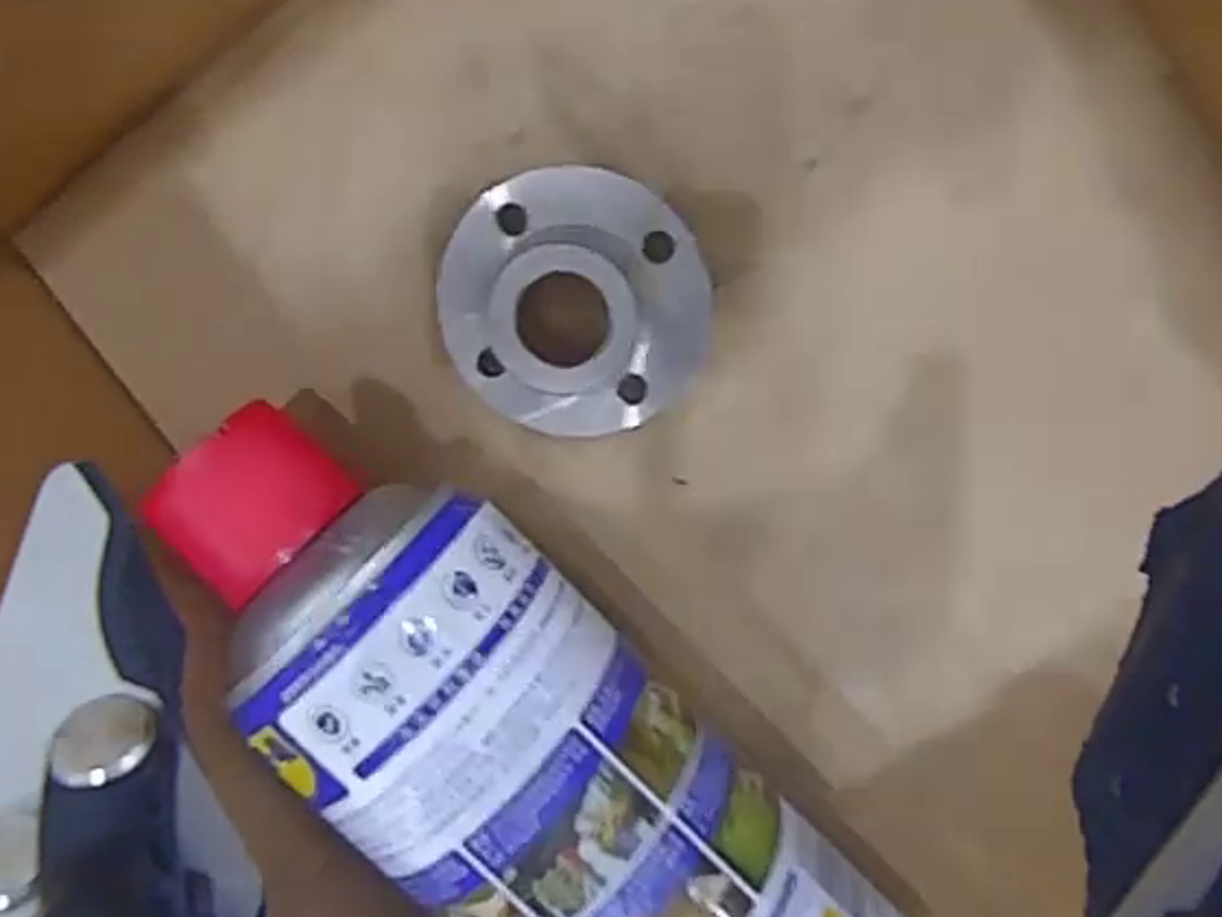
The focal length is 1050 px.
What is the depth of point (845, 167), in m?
0.207
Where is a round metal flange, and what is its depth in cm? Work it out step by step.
Location: (577, 302)
Endpoints: (437, 300), (712, 300)
Apparent span = 712 − 437 = 275 px
True span ≈ 5.6 cm
Depth = focal length × true span / apparent span = 1050 × 5.6 / 275 = 21.4 cm
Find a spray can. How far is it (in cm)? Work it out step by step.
Location: (430, 686)
Endpoints: (410, 897), (643, 663)
Apparent span = √((643 − 410)² + (897 − 663)²) = 330 px
True span ≈ 5.8 cm
Depth = focal length × true span / apparent span = 1050 × 5.8 / 330 = 18.5 cm
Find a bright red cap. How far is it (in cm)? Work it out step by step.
Location: (256, 485)
Endpoints: (183, 560), (310, 437)
Apparent span = √((310 − 183)² + (560 − 437)²) = 177 px
True span ≈ 3.2 cm
Depth = focal length × true span / apparent span = 1050 × 3.2 / 177 = 19.0 cm
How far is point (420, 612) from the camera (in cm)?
17.8
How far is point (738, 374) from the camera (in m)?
0.220
